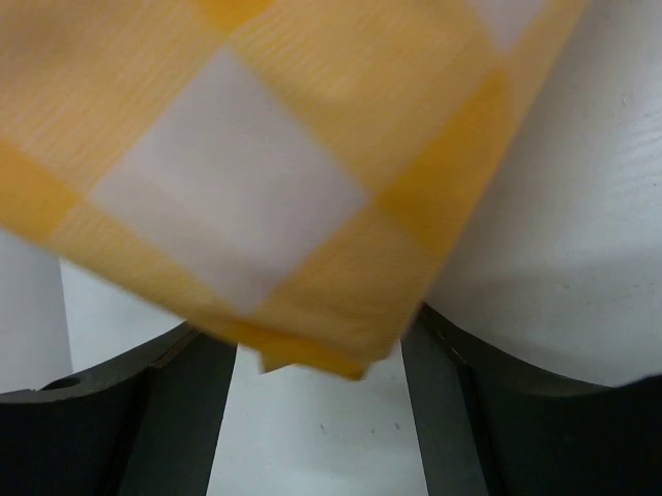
How much farther from the camera is the surface at (242, 439) than the surface at (82, 116)? Answer in cm. A rough figure will do. Reply in plain English.
Answer:
The difference in camera distance, the surface at (242, 439) minus the surface at (82, 116), is 14 cm.
How much farther from the camera is the surface at (418, 377) than the surface at (464, 385)? Answer in cm. A rough figure will do. Reply in plain English.
Answer:
The difference in camera distance, the surface at (418, 377) minus the surface at (464, 385), is 4 cm.
For the surface at (647, 191) and the surface at (414, 369), which is farther from the camera? Reply in plain English.
Answer:
As for the surface at (647, 191) and the surface at (414, 369), the farther away is the surface at (414, 369).
how far is the surface at (418, 377) from the surface at (647, 191) in real life
Answer in cm. A rough figure will do. Reply in plain English.
Answer:
The estimated distance from the surface at (418, 377) to the surface at (647, 191) is 8 cm.
How far away does the surface at (415, 346) sit from the point where this was shot? Answer in cm. A rough figure will do. Reply in plain English.
Answer:
The depth of the surface at (415, 346) is 12 cm.
